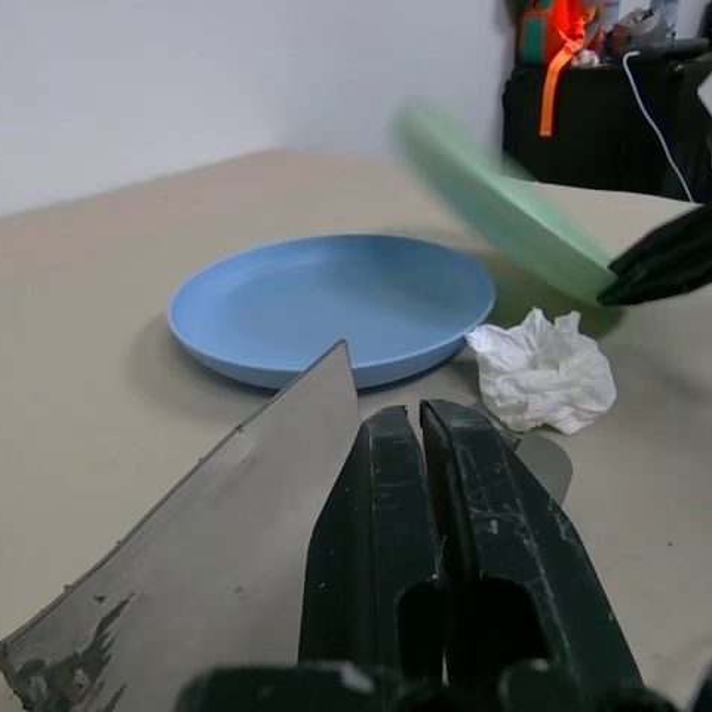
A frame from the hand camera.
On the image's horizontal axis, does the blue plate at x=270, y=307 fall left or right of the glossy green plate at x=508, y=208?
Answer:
left
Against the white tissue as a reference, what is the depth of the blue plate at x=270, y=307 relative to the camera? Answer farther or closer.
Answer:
farther
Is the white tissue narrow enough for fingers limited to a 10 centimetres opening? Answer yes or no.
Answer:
yes
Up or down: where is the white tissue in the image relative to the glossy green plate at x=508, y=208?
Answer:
down
